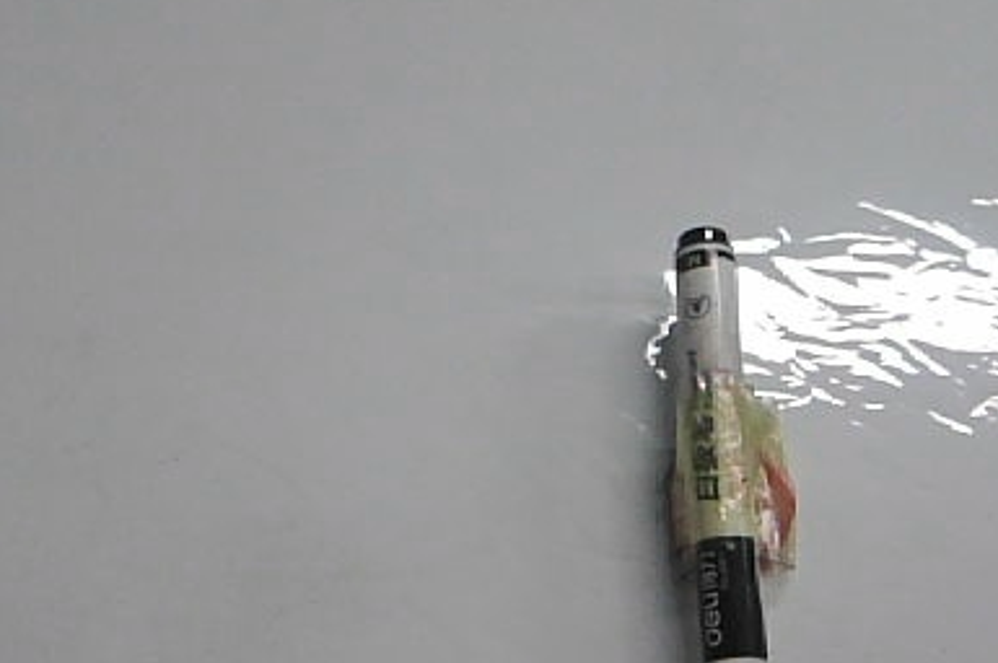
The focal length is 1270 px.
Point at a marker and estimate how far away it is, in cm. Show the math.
Pixel: (721, 511)
Opposite edges: (689, 515), (756, 510)
Span in the image = √((756 - 689)² + (515 - 510)²) = 67 px
True span ≈ 1.5 cm
Distance = focal length · true span / span in the image = 1270 · 1.5 / 67 = 28.4 cm
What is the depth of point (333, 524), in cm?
31.1
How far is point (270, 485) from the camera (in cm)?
31.4
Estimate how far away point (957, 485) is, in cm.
32.0
